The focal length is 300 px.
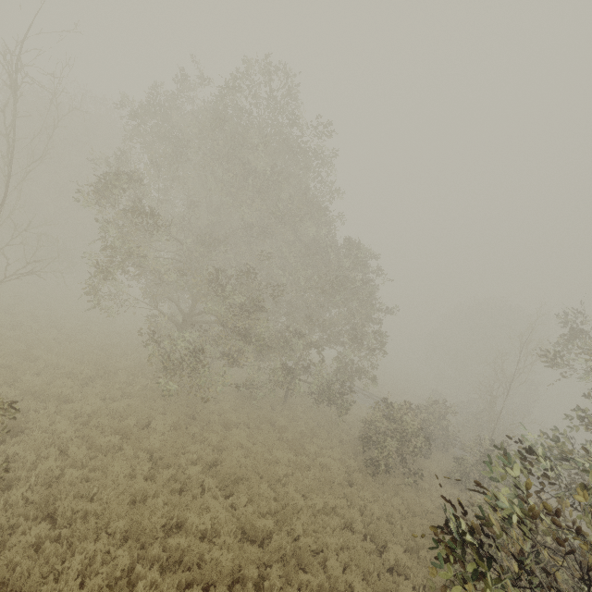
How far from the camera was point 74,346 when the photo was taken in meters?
16.1

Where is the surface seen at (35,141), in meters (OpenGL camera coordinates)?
(-20.47, 12.18, -23.27)

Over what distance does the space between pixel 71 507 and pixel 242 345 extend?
7.53 m

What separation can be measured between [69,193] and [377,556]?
101 feet

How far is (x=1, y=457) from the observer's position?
7.71 metres

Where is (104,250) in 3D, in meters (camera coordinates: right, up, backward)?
(-7.58, 1.81, -11.69)

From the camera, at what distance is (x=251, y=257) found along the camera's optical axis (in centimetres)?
1989

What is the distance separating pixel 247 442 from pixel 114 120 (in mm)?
31603

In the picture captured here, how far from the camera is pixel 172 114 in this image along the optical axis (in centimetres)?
1400

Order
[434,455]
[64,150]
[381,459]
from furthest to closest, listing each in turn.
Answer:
[64,150] → [434,455] → [381,459]

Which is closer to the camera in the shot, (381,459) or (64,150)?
(381,459)

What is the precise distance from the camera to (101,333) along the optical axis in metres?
19.7

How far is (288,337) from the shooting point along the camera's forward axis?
17.1 m

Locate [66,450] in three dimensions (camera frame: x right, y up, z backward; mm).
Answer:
(-7056, -4756, -9086)

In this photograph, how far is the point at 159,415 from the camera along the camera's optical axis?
12562 millimetres

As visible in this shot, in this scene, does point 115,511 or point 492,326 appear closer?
point 115,511

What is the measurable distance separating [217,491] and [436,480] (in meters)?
12.7

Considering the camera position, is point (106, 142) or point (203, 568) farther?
point (106, 142)

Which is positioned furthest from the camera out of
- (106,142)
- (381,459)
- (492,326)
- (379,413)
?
(492,326)

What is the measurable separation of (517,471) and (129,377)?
1520cm

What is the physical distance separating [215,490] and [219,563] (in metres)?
2.59

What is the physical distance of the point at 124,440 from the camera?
991 cm
